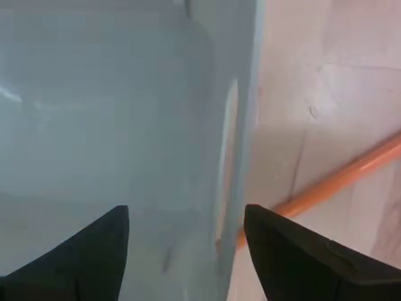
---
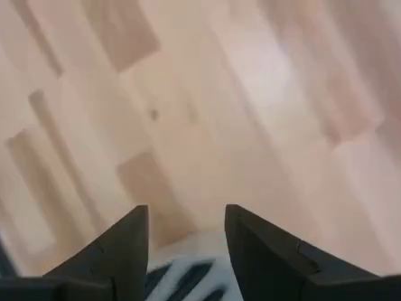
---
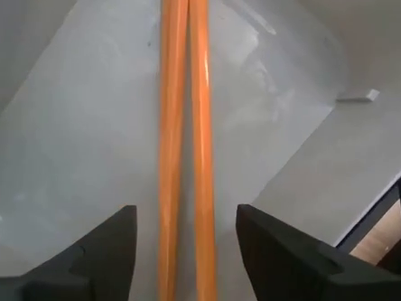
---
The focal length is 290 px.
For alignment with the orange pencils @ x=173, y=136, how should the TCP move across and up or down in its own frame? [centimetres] left by 0.4 cm, up by 1.9 cm
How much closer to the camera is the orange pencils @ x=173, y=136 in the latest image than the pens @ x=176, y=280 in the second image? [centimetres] 13.2 cm
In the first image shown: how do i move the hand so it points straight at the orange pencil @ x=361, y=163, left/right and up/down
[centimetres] right by 8.7 cm, up by 0.7 cm
